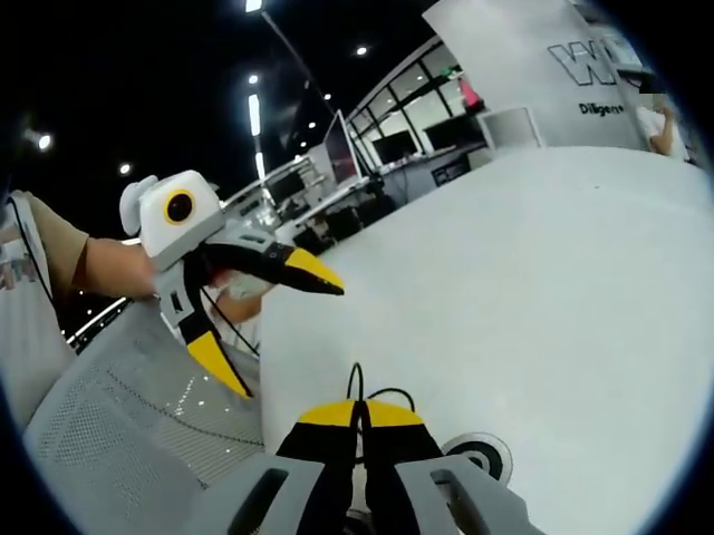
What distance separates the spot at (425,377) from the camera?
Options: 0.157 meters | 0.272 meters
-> 0.157 meters
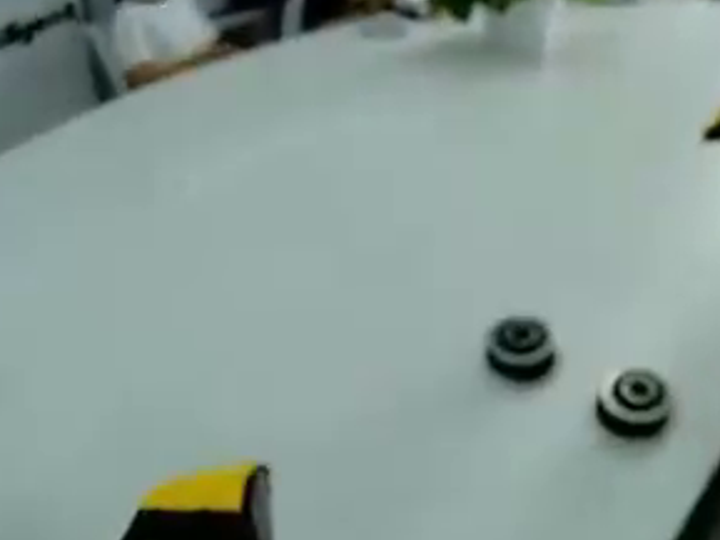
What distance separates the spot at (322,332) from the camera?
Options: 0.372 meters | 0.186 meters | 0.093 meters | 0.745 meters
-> 0.372 meters
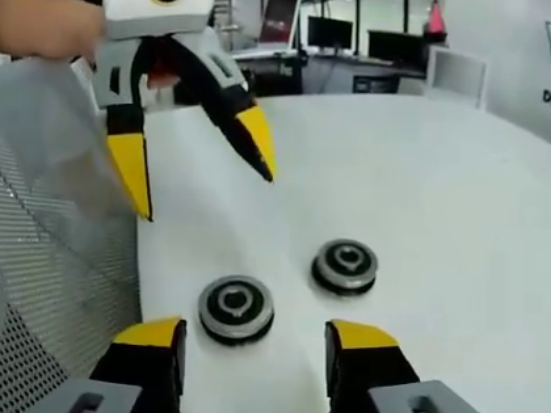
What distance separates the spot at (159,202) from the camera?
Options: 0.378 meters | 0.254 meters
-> 0.254 meters
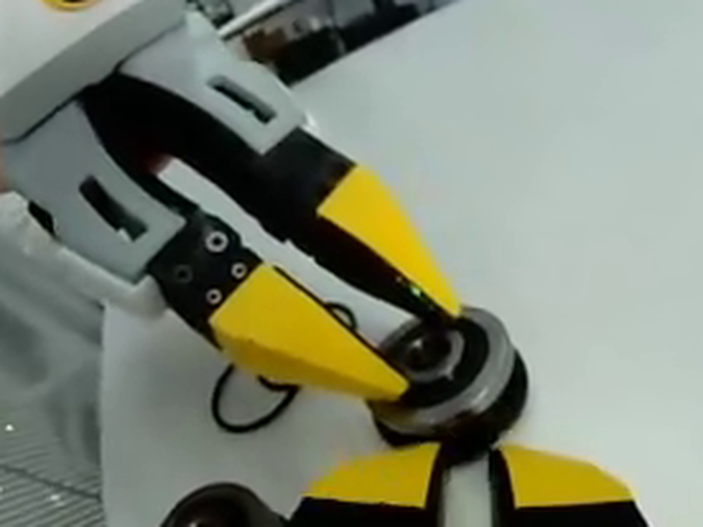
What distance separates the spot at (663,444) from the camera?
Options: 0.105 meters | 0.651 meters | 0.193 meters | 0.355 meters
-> 0.105 meters
